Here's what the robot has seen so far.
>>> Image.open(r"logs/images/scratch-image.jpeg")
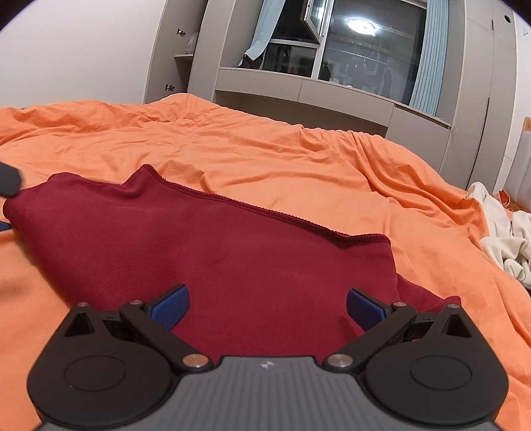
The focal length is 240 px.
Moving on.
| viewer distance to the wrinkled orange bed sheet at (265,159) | 69 centimeters |
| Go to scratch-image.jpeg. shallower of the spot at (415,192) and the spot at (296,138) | the spot at (415,192) |
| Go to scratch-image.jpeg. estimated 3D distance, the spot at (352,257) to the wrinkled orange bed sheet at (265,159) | 48 centimeters |
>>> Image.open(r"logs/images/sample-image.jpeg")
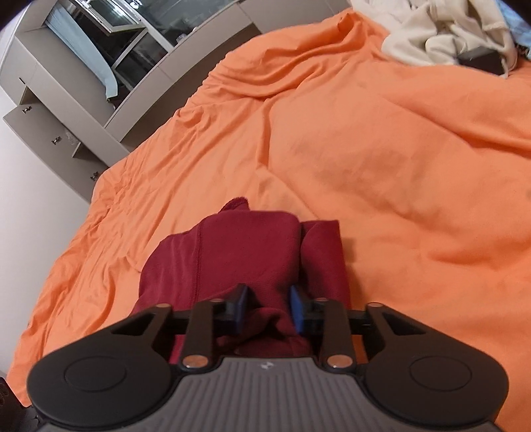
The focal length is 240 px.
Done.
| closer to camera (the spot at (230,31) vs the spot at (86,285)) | the spot at (86,285) |
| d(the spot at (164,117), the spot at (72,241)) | 127 centimeters |
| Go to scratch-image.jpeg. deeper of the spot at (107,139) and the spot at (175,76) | the spot at (175,76) |
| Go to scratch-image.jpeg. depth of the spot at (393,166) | 71 centimeters |
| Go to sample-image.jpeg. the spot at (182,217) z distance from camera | 43 centimeters |
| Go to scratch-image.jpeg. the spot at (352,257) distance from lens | 29 centimeters |
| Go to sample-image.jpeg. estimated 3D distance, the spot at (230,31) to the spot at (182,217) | 145 centimeters |
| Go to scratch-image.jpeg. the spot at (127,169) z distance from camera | 46 centimeters |
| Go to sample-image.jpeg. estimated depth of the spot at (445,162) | 16 centimeters |
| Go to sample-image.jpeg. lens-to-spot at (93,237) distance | 95 centimeters |
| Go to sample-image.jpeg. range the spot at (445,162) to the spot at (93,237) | 126 centimeters |
